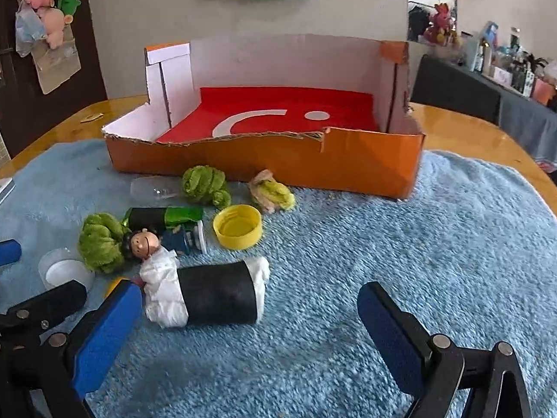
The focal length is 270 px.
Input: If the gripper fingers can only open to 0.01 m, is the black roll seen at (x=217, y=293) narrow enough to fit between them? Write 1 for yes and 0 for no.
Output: 0
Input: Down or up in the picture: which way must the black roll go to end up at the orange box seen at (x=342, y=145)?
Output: up
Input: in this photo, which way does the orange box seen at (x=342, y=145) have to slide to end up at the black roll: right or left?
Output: left
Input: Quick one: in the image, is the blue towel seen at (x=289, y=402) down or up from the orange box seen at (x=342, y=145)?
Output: down
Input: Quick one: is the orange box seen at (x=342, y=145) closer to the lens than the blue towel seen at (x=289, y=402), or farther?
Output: farther
